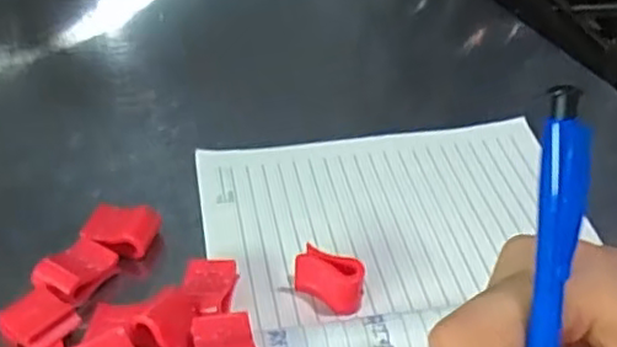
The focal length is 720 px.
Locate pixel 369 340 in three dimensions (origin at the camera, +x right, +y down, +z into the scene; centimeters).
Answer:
(2.2, 6.1, 26.0)

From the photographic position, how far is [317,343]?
0.845 feet

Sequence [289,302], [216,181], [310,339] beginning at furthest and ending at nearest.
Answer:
[216,181] > [289,302] > [310,339]

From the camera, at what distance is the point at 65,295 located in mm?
276

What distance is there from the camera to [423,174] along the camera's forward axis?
351 mm

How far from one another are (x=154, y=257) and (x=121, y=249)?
1.7 centimetres

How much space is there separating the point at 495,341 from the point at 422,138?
184 millimetres

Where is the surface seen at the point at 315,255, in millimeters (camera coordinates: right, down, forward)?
(3, 32, 276)

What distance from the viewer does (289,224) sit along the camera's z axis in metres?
0.321

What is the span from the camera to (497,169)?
351 mm

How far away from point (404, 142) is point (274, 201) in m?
0.078

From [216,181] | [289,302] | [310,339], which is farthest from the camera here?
[216,181]

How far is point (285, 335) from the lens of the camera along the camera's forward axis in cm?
25.9

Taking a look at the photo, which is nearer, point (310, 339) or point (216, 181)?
point (310, 339)

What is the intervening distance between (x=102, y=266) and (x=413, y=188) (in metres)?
0.146

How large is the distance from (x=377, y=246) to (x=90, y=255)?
0.119 meters

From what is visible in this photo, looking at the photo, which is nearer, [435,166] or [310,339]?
[310,339]

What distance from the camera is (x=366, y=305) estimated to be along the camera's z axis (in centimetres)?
28.0

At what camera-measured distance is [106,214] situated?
0.307 meters

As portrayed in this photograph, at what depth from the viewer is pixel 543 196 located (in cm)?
18.9

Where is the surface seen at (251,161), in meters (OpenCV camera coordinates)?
(-0.027, -0.005, 0.352)

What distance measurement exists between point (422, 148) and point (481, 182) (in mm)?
36
